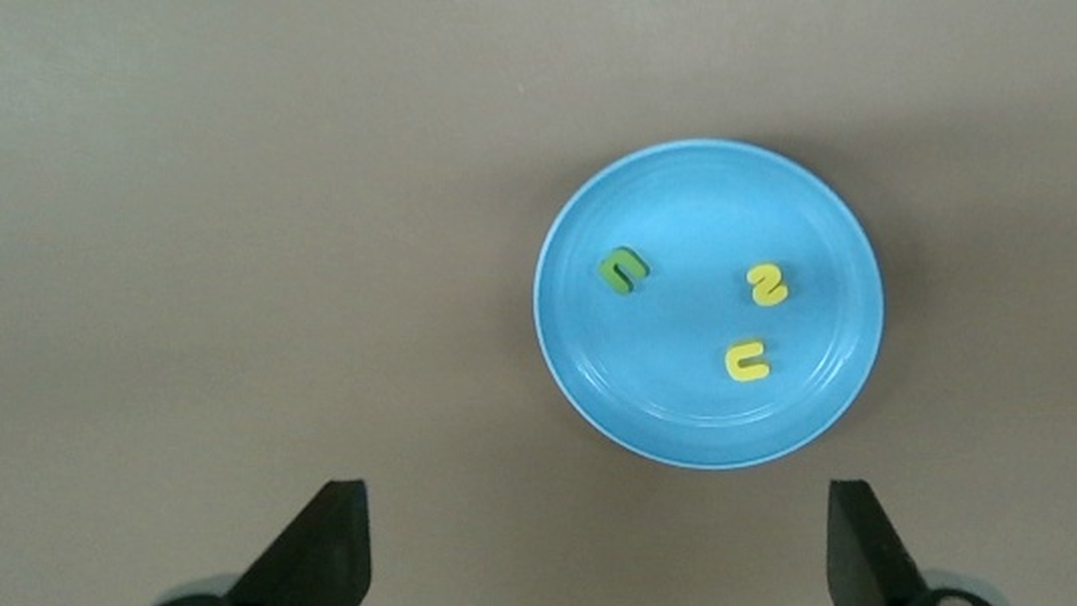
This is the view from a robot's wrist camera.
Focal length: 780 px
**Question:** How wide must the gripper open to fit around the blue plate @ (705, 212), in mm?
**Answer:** 197 mm.

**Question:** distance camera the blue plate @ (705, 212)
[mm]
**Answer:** 449 mm.

